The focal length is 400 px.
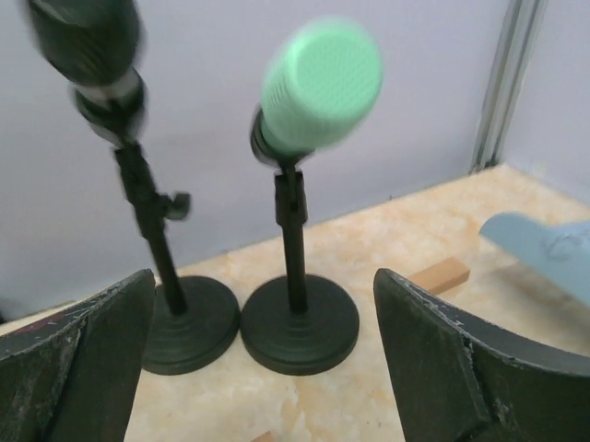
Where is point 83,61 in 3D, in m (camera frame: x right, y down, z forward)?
(-0.081, -0.061, 0.148)

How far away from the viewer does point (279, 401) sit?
0.320m

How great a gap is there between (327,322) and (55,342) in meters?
0.301

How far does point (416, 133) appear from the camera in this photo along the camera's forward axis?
58.6 centimetres

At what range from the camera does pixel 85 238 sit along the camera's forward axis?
45.0 cm

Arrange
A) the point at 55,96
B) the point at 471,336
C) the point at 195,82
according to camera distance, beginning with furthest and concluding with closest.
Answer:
the point at 195,82 > the point at 55,96 > the point at 471,336

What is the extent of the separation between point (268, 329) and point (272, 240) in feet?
0.486

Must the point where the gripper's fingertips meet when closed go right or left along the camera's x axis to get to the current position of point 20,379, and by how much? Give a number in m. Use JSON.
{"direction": "left", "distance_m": 0.036}

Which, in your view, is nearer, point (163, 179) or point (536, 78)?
point (163, 179)

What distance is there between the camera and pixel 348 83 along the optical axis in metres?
0.139

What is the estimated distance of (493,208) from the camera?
0.523 metres

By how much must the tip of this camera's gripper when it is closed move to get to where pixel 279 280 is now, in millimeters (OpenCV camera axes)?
(-5, 39, 260)

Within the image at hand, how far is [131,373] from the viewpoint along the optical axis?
0.393 ft

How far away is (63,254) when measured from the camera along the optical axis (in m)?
0.448

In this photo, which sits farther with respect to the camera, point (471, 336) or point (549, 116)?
point (549, 116)

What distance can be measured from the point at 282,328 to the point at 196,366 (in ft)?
0.268

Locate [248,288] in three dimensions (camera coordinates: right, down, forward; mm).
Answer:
(-50, 72, 424)

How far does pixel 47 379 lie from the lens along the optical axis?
0.242ft

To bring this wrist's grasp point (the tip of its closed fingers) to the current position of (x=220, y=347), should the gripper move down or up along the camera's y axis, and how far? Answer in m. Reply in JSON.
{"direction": "down", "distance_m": 0.092}

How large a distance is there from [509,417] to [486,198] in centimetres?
52.8

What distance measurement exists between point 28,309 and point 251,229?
0.959ft

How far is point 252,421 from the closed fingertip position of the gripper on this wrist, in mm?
210

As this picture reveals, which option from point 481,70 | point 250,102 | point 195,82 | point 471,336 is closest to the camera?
point 471,336

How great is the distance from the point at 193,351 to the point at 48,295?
0.802 ft

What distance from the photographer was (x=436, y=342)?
0.097 metres

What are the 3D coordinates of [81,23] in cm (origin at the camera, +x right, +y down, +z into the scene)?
(-7.6, -7.0, 13.7)
